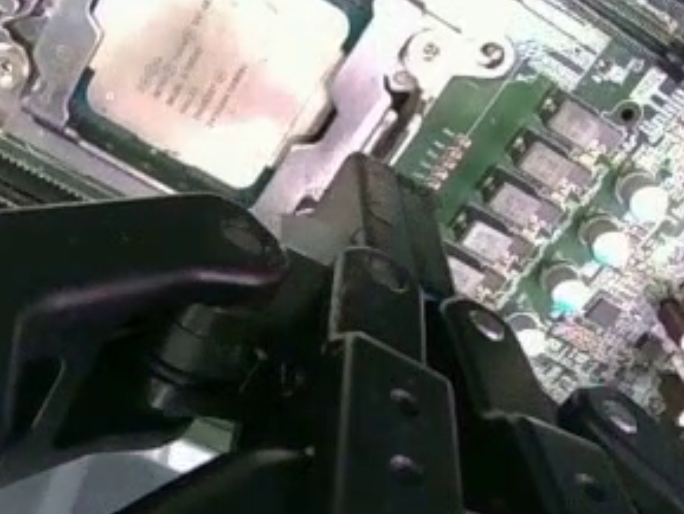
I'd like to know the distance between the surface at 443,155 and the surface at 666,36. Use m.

0.050 meters

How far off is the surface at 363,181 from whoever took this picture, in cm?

15.2 centimeters

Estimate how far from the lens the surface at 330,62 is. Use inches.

7.3 inches

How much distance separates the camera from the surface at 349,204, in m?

0.149 meters

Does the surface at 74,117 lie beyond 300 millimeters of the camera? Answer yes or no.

No

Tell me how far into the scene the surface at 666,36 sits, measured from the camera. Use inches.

7.4 inches

